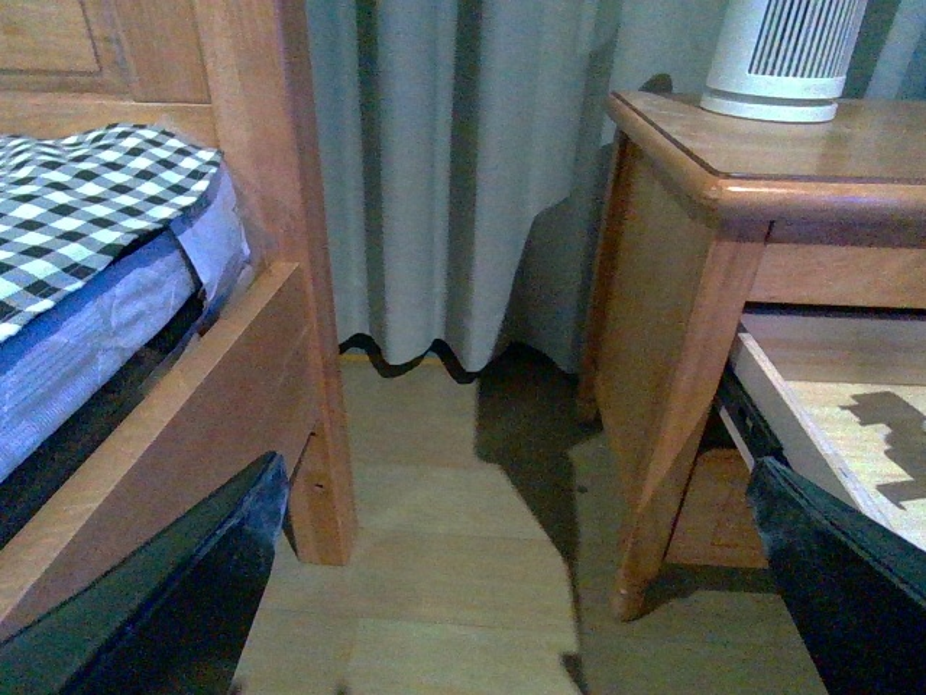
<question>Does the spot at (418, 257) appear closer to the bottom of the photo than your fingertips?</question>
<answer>no</answer>
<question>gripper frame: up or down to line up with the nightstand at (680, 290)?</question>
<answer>down</answer>
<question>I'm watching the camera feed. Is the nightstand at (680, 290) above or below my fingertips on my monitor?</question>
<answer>above</answer>
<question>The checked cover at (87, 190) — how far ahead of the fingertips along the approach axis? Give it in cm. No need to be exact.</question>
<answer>25 centimeters</answer>
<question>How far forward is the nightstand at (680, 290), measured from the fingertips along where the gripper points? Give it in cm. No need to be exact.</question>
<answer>34 centimeters</answer>
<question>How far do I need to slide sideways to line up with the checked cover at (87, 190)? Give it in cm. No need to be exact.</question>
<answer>left 22 centimeters</answer>
